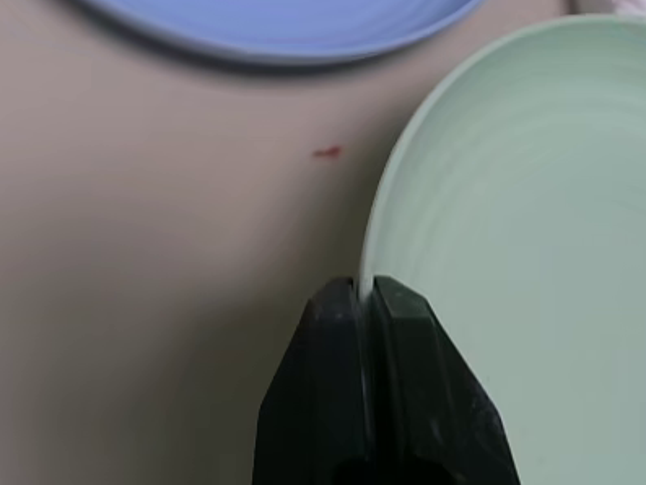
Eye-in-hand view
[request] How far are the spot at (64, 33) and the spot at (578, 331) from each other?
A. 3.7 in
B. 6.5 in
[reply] B
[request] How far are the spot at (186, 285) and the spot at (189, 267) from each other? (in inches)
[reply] 0.2 in
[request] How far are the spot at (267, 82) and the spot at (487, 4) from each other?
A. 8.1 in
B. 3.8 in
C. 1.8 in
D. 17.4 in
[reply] B
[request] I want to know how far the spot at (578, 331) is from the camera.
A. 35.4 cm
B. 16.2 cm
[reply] B
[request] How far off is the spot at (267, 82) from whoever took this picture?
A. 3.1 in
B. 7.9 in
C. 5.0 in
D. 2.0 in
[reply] B
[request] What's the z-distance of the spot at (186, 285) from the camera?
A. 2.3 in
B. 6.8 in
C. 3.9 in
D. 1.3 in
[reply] B
